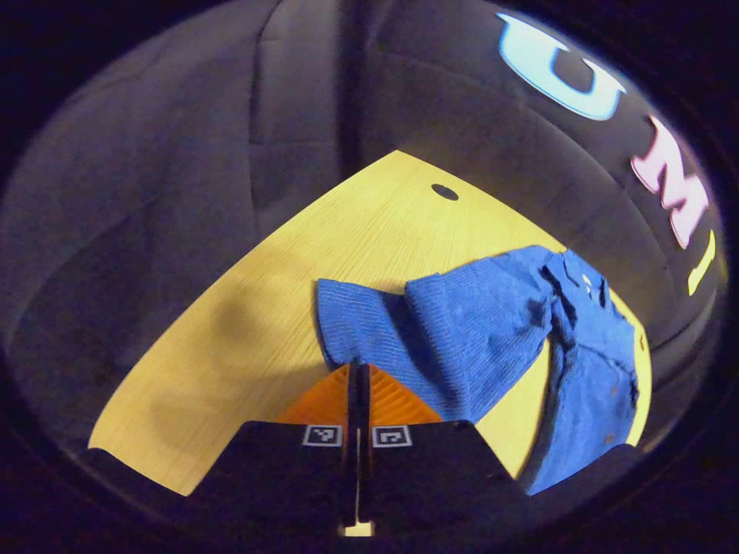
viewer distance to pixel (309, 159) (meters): 0.535
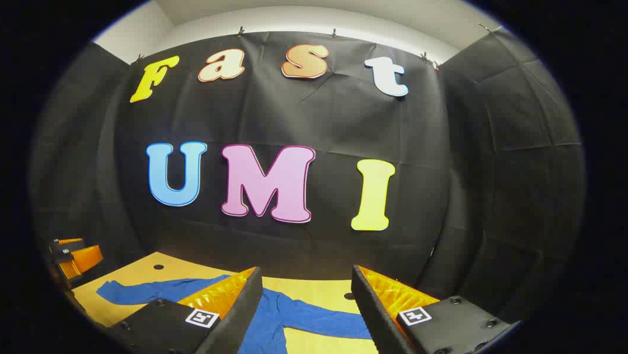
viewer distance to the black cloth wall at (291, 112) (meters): 0.694
